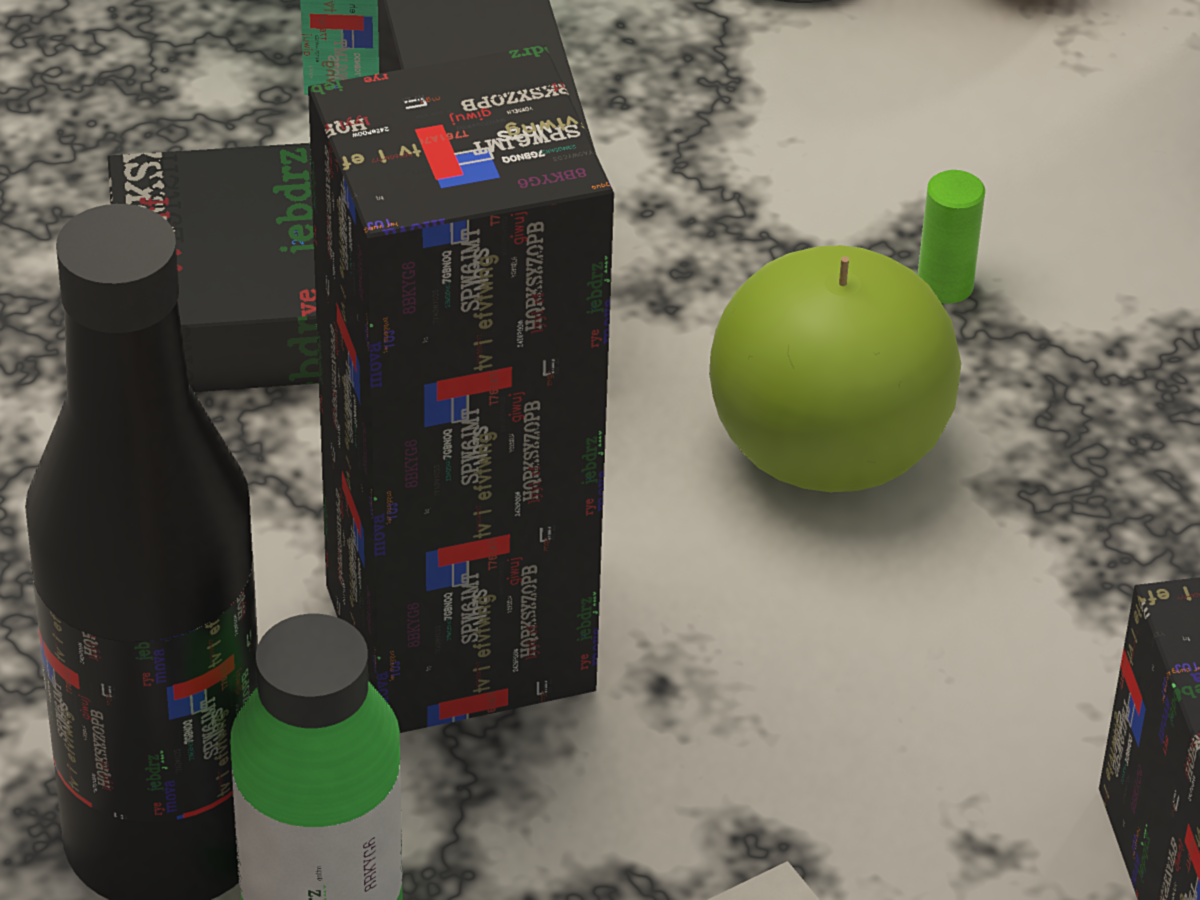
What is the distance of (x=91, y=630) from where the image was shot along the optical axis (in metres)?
1.046

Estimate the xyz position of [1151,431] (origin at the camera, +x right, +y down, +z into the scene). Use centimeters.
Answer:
(18.0, -0.6, 127.7)

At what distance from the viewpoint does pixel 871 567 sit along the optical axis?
48.44 inches

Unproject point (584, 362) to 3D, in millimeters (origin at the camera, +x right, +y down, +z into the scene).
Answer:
(-4, -24, 1089)

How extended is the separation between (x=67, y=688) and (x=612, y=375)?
28.0 cm

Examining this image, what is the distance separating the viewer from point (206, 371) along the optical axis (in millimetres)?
1272

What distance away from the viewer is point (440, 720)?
1177 mm

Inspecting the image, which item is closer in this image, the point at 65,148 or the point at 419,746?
the point at 419,746

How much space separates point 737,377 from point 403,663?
0.480 ft

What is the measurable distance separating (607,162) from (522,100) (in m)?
0.293

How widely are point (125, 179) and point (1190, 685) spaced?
0.424 metres

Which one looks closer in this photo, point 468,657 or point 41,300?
point 468,657

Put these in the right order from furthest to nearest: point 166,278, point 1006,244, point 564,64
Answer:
point 1006,244 > point 564,64 > point 166,278

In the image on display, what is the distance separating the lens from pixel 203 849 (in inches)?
43.82

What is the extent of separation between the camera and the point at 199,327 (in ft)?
4.126

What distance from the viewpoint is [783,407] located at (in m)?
1.208

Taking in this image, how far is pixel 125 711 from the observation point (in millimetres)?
1066
